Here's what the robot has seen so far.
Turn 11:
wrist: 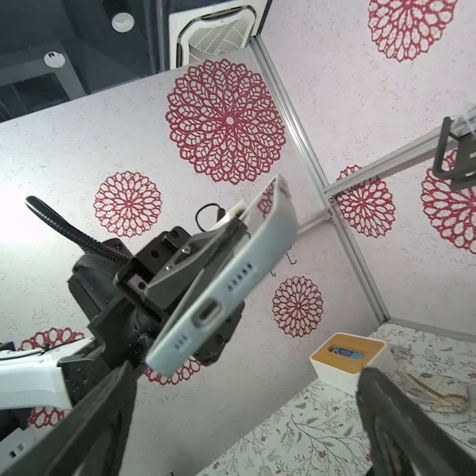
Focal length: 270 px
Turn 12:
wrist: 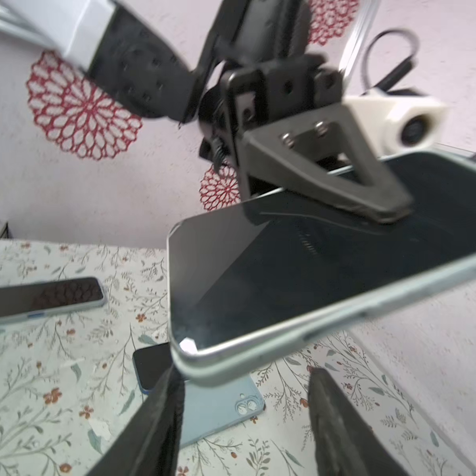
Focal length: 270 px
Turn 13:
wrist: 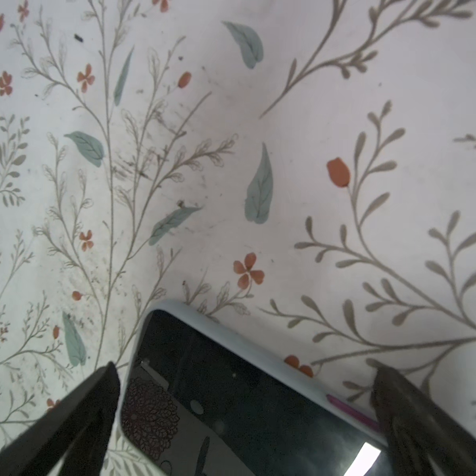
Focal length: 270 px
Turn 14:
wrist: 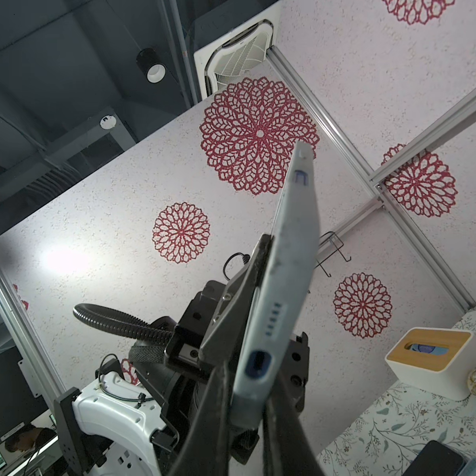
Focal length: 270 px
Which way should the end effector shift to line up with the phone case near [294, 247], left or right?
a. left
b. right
b.

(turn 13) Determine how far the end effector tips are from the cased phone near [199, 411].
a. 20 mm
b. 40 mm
b.

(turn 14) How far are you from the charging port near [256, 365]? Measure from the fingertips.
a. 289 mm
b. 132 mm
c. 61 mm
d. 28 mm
d.

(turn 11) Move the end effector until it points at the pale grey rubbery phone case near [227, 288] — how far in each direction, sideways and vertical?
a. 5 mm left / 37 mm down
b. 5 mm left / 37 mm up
b.

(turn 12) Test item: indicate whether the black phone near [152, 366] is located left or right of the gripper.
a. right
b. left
b.

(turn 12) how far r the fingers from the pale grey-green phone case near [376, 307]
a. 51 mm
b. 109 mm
a.

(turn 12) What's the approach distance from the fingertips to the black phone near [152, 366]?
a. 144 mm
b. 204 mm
b.

